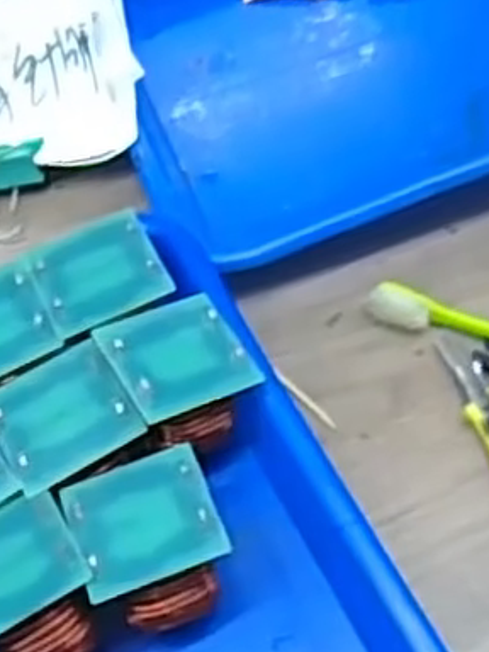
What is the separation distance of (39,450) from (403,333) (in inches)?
6.18

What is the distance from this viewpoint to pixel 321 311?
1.510 feet

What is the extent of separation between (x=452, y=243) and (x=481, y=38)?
0.411ft

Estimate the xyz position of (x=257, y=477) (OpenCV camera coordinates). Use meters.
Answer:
(0.005, 0.056, 0.402)

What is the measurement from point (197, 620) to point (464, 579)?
95mm

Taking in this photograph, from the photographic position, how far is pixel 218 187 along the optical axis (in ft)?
1.649

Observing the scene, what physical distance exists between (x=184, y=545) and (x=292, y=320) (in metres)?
0.139

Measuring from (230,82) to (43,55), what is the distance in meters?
0.092

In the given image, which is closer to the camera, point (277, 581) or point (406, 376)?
point (277, 581)

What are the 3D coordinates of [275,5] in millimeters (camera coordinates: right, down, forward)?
(16, -166, 570)

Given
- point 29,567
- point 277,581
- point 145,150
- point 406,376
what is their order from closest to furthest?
point 29,567 < point 277,581 < point 406,376 < point 145,150

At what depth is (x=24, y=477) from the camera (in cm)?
37.4

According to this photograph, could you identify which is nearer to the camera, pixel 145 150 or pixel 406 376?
pixel 406 376

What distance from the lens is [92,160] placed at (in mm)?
498

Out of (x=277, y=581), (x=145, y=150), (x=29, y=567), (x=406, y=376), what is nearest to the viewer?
(x=29, y=567)

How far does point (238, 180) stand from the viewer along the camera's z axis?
504 mm

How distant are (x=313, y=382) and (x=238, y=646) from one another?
0.113 metres

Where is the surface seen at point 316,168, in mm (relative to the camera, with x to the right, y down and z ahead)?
(33, -72, 504)

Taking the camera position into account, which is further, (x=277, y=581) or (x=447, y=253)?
(x=447, y=253)

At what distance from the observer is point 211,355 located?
1.285 feet

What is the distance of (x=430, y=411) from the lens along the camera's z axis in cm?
42.5

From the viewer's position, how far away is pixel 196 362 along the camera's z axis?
38.9cm

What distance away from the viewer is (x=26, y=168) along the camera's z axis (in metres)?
0.500
